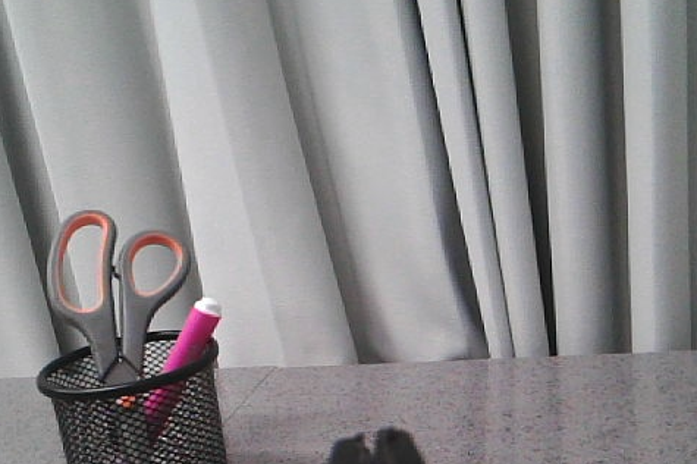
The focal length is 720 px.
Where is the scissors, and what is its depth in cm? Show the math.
Position in the image: (116, 360)
Edges: (47, 267), (152, 316)
Size in the image = √((152 - 47)² + (316 - 267)²) = 116 px
True size ≈ 6.3 cm
Distance from the camera = focal length · true size / size in the image = 720 · 6.3 / 116 = 39.1 cm
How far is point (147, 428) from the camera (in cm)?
34.8
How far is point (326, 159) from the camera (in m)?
0.622
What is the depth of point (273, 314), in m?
0.624
